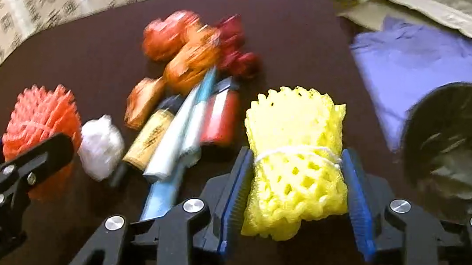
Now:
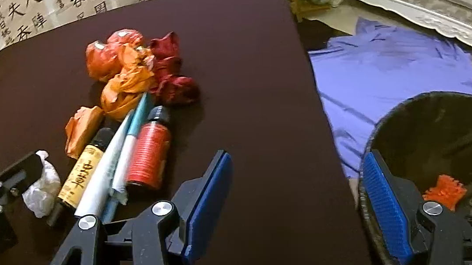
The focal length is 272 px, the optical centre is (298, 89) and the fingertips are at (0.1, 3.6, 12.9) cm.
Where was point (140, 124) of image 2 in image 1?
[210, 93]
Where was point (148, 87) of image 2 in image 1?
[214, 61]
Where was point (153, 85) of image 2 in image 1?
[218, 60]
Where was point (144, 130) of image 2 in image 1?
[214, 97]
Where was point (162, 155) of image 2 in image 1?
[235, 118]
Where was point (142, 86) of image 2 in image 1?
[209, 61]
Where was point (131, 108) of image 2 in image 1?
[199, 79]
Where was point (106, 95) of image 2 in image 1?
[174, 68]
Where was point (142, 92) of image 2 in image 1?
[209, 66]
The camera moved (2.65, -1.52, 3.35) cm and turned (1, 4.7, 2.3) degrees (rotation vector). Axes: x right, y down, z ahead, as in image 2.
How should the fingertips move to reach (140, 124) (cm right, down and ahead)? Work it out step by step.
Match in image 1: (210, 93)
Lens distortion: too large to triangulate
Estimated depth ~ 17.2 cm
Right of the camera ~ -11.5 cm
Down from the camera ~ 2.6 cm
Offset = (right, down, depth) - fingertips = (-11.5, 2.6, 17.2) - (0.1, 3.6, 12.9) = (-11.6, -1.0, 4.3) cm
Is that point where the fingertips would close? no
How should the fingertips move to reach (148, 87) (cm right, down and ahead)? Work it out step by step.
Match in image 1: (214, 61)
Lens distortion: too large to triangulate
Estimated depth ~ 19.9 cm
Right of the camera ~ -12.4 cm
Down from the camera ~ -0.2 cm
Offset = (right, down, depth) - fingertips = (-12.4, -0.2, 19.9) - (0.1, 3.6, 12.9) = (-12.5, -3.8, 7.0) cm
Is that point where the fingertips would close? no
